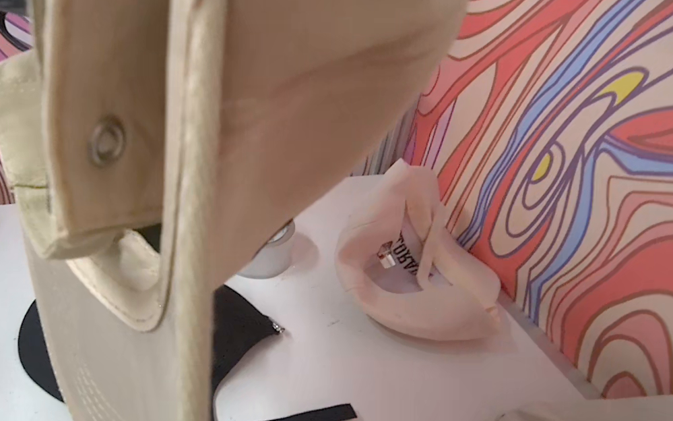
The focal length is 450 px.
The z-distance from the camera to the point at <358, 401> is 0.45 m.
Going straight from the point at <358, 401> to the point at <668, 1> covers 0.43 m.
Of the point at <498, 128> and the point at <602, 160>, the camera is closer to the point at <602, 160>.
